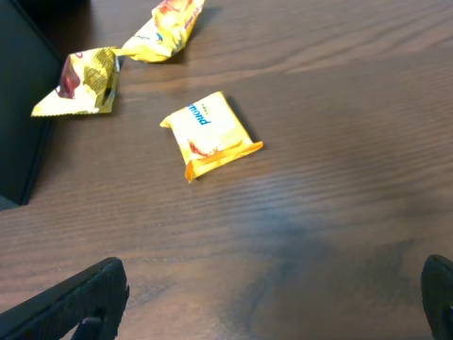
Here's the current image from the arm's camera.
- A gripper heading camera-right to come level with the yellow Le-mond packet at (211, 136) halts here. Which error is this, overshot or stopped short?
- Overshot.
- If the yellow snack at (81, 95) is struck on the side facing away from the yellow Le-mond packet at (211, 136), which way does it get knocked from the camera's view, right or left?
- Right.
- Is a right pan the correct fix for the yellow snack being off-centre?
- No.
